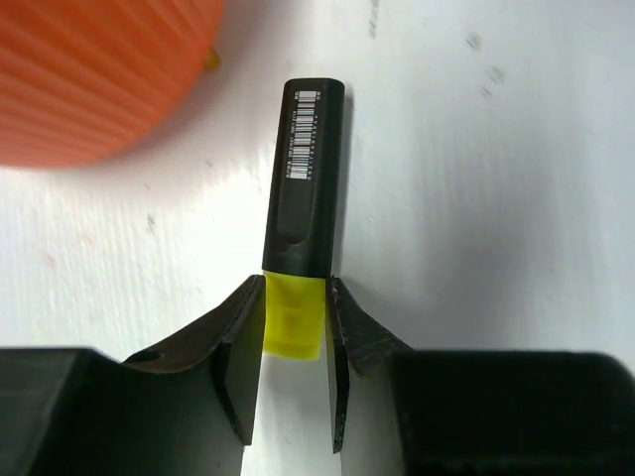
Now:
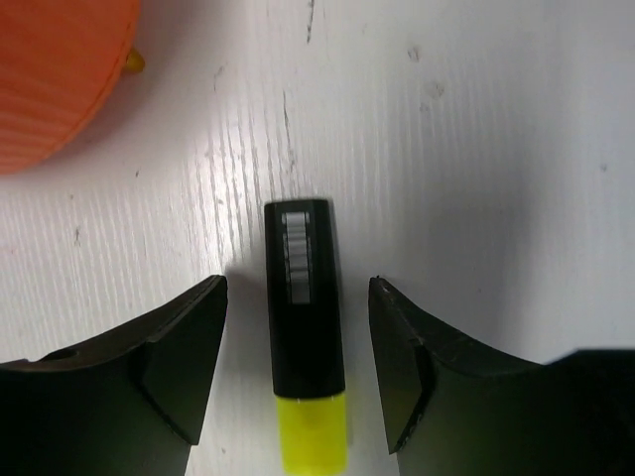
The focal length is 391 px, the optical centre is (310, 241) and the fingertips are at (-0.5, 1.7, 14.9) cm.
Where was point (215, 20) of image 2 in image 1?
[285, 20]
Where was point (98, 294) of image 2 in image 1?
[167, 280]
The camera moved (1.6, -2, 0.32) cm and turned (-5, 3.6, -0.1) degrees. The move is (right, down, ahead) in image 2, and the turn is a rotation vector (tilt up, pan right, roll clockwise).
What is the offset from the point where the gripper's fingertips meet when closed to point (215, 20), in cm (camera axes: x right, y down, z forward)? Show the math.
Same point in image 1: (285, 20)
Lens distortion: small
With the camera's turn undone = (285, 20) rotated by (5, -3.6, 0.1) degrees = (259, -29)
Shift in y = -29 - 20 = -49 px
Pixels from centre = -29 - 241 = -270 px
Depth = (focal length × move down - pixels from centre × move ahead) / shift = (391 × (-2) - (-270) × 0.32) / (-49) = (-782 - (-86.4)) / (-49) = -695.6 / (-49) = 14.2 cm
Right of the camera = (x - centre x) × depth / focal length = (215 - 310) × 14.2 / 391 = -3.5 cm
Down from the camera = (y - centre y) × depth / focal length = (20 - 241) × 14.2 / 391 = -8.0 cm
From the fingertips = (right, down, depth) - fingertips = (-3.5, -8.0, 14.2) - (-0.5, 1.7, 14.9) = (-3.0, -9.7, -0.7) cm
Would the fingertips close on that exact spot? no
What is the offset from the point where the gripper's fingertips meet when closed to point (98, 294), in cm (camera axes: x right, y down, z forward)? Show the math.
Same point in image 1: (167, 280)
Lens distortion: small
With the camera's turn undone = (167, 280) rotated by (5, -3.6, 0.1) degrees = (139, 246)
Shift in y = 246 - 294 = -48 px
Pixels from centre = 246 - 241 = 5 px
Depth = (focal length × move down - pixels from centre × move ahead) / shift = (391 × (-2) - 5 × 0.32) / (-48) = (-782 - 1.6) / (-48) = -783.6 / (-48) = 16.3 cm
Right of the camera = (x - centre x) × depth / focal length = (98 - 310) × 16.3 / 391 = -8.8 cm
Down from the camera = (y - centre y) × depth / focal length = (294 - 241) × 16.3 / 391 = 2.2 cm
From the fingertips = (right, down, depth) - fingertips = (-8.8, 2.2, 16.3) - (-0.5, 1.7, 14.9) = (-8.3, 0.5, 1.4) cm
Would the fingertips close on that exact spot? no
